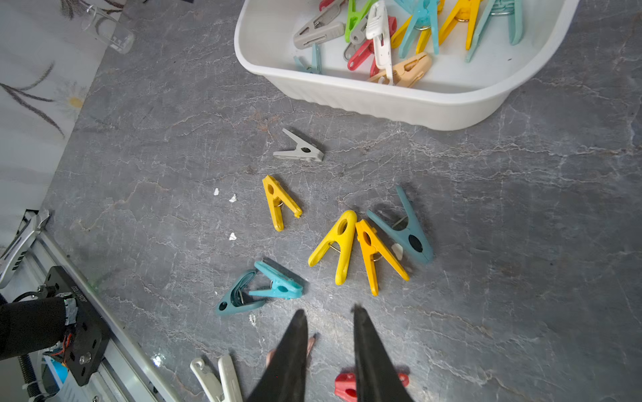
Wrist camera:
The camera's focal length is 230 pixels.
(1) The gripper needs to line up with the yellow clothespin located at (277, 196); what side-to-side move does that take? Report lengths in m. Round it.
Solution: Left 0.05 m
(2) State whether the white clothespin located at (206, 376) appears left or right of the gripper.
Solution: Left
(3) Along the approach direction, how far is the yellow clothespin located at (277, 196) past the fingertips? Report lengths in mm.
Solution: 142 mm
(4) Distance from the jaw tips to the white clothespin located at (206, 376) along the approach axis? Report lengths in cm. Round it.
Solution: 7 cm
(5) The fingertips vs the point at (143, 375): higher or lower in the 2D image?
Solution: Higher
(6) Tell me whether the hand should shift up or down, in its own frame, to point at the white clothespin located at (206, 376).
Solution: Down
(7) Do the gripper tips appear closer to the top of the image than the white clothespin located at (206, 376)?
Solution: Yes
